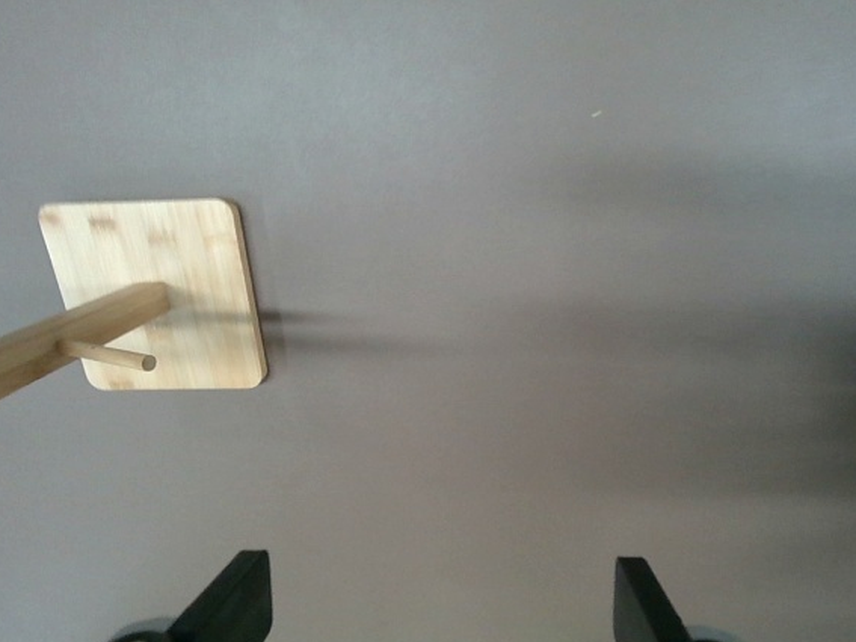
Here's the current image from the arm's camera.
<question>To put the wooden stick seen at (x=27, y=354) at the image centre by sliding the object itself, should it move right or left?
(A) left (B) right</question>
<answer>B</answer>
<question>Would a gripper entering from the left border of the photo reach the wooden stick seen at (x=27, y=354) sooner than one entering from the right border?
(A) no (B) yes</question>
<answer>B</answer>
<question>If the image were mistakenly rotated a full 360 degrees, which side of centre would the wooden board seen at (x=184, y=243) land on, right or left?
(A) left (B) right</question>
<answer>A</answer>
